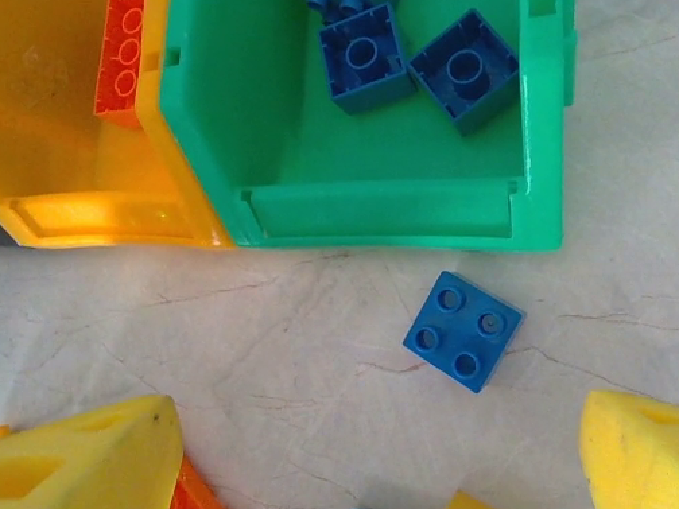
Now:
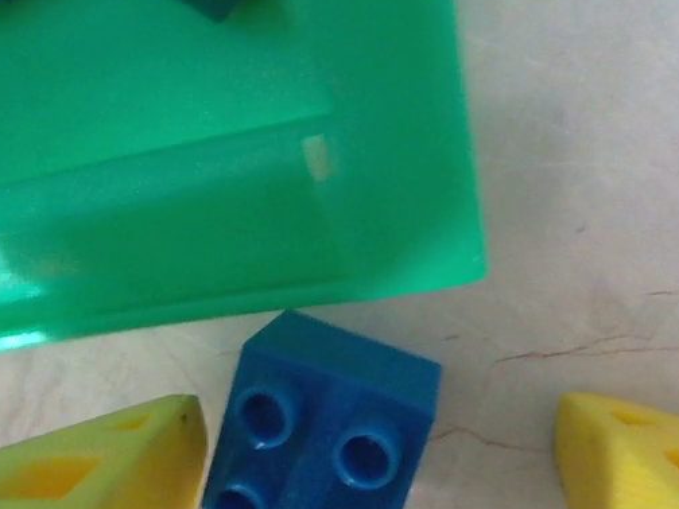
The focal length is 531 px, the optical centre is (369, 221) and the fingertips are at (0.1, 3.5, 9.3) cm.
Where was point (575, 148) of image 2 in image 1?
[615, 221]
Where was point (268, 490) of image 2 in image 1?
[441, 334]
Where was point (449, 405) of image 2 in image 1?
[531, 334]
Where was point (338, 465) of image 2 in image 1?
[480, 327]
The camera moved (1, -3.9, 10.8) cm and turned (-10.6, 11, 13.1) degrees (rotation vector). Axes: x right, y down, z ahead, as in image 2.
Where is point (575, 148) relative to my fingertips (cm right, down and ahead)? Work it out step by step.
In image 1: (615, 221)
Lens distortion: small
Corrected for the turn = (615, 221) rotated by (10.6, -11, -13.1) degrees = (488, 83)
Shift in x = 488 - 575 = -87 px
Pixels from centre = 488 - 369 = 119 px
Depth = (focal length × move right - pixels from centre × move ahead) / shift = (531 × 1 - 119 × 10.8) / (-87) = (531 - 1285.2) / (-87) = -754.2 / (-87) = 8.7 cm
Right of the camera = (x - centre x) × depth / focal length = (575 - 369) × 8.7 / 531 = 3.4 cm
Down from the camera = (y - centre y) × depth / focal length = (148 - 221) × 8.7 / 531 = -1.2 cm
From the fingertips = (right, down, depth) - fingertips = (3.4, -1.2, 8.7) - (0.1, 3.5, 9.3) = (3.3, -4.7, -0.6) cm
Between the fingers? no
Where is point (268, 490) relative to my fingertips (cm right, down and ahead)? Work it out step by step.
In image 1: (441, 334)
Lens distortion: small
Corrected for the turn = (441, 334) rotated by (10.6, -11, -13.1) degrees = (351, 227)
Shift in y = 227 - 490 = -263 px
Pixels from centre = 227 - 221 = 6 px
Depth = (focal length × move down - pixels from centre × move ahead) / shift = (531 × (-3.9) - 6 × 10.8) / (-263) = (-2070.9 - 64.8) / (-263) = -2135.7 / (-263) = 8.1 cm
Right of the camera = (x - centre x) × depth / focal length = (268 - 369) × 8.1 / 531 = -1.5 cm
Down from the camera = (y - centre y) × depth / focal length = (490 - 221) × 8.1 / 531 = 4.1 cm
From the fingertips = (right, down, depth) - fingertips = (-1.5, 4.1, 8.1) - (0.1, 3.5, 9.3) = (-1.6, 0.6, -1.2) cm
Between the fingers? yes
